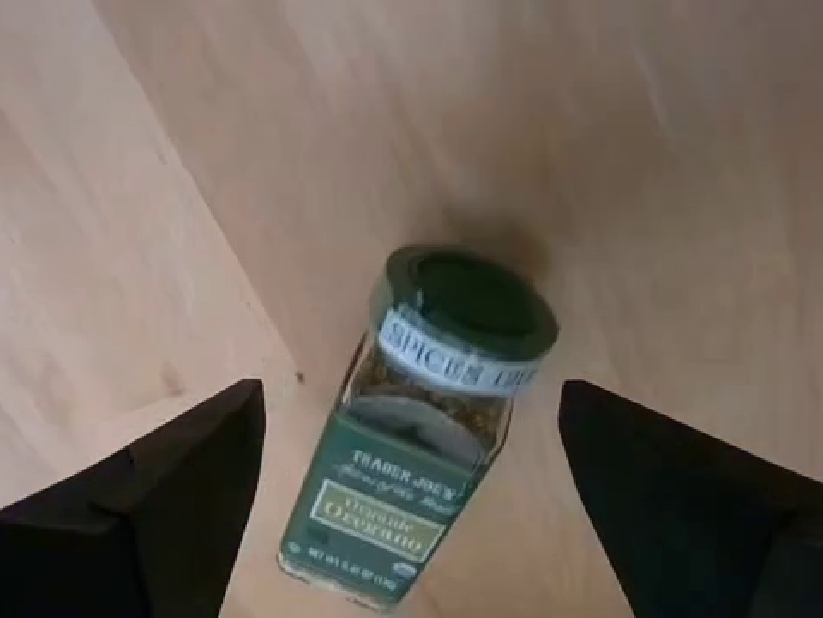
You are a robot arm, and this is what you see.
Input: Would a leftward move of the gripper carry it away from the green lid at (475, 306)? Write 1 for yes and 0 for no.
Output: 1
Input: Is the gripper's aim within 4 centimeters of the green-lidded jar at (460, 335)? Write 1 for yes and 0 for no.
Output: 1
